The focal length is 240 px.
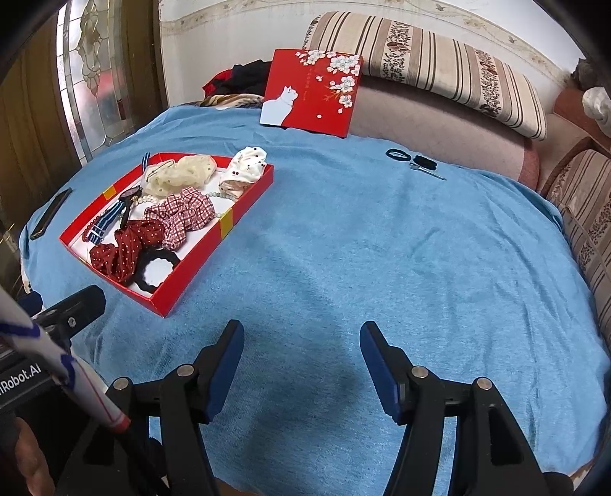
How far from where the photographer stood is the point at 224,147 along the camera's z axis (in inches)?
16.69

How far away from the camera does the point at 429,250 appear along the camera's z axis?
0.264 m

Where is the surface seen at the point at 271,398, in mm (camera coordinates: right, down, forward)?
(-23, 101, 152)

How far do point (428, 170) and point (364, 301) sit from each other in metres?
0.378

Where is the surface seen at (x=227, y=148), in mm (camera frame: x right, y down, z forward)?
(-153, -232, 422)

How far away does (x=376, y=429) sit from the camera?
5.34 inches

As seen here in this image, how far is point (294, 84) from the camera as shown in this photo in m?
0.465

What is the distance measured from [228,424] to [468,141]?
75.1 centimetres

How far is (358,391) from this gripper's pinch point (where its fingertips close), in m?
0.080

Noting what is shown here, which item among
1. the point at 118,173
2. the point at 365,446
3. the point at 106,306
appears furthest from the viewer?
the point at 118,173

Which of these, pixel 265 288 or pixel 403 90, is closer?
pixel 265 288

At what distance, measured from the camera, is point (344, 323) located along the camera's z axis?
0.195 m

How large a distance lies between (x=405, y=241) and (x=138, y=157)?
599 millimetres

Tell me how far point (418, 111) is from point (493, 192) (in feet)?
0.948

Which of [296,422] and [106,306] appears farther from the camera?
[106,306]

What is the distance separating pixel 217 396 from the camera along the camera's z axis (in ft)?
0.231

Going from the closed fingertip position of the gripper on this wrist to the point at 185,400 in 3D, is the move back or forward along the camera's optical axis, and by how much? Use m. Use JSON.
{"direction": "back", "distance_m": 0.071}

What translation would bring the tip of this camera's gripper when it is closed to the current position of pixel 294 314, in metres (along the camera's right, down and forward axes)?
(-0.008, 0.008, 0.069)

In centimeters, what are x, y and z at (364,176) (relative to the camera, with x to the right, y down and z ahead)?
(10.4, -14.4, 36.5)

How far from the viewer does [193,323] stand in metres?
0.185

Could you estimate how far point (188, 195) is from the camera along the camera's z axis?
259mm

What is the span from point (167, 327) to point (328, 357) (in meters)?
0.142

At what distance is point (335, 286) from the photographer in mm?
221

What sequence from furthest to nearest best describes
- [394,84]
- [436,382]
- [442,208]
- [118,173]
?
[394,84] → [118,173] → [442,208] → [436,382]

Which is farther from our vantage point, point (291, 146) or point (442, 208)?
point (291, 146)

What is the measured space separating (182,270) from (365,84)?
63.5 cm

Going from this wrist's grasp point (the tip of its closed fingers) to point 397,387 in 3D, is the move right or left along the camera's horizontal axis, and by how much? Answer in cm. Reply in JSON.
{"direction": "right", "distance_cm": 3.2}
